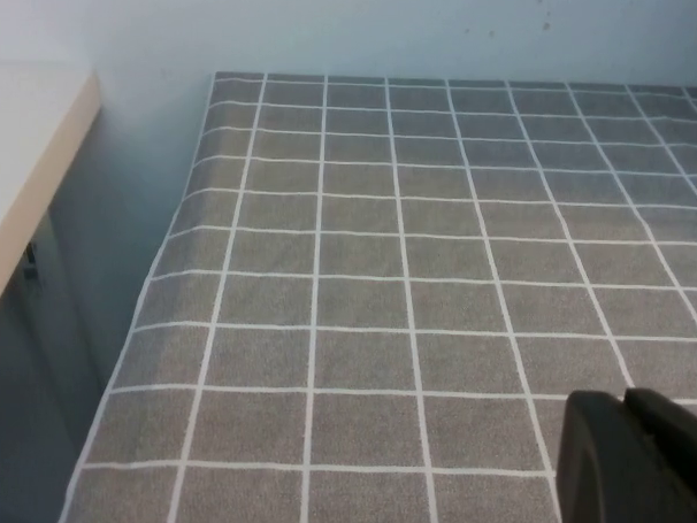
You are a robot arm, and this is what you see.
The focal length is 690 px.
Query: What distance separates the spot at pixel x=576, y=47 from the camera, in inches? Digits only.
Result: 22.9
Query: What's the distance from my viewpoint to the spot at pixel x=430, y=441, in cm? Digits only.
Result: 30.9
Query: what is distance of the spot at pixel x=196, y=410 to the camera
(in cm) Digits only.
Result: 31.9
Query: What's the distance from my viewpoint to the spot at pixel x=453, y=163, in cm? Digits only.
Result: 49.2
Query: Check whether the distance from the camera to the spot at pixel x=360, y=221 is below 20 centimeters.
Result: no
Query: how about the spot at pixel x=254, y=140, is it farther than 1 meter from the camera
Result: no
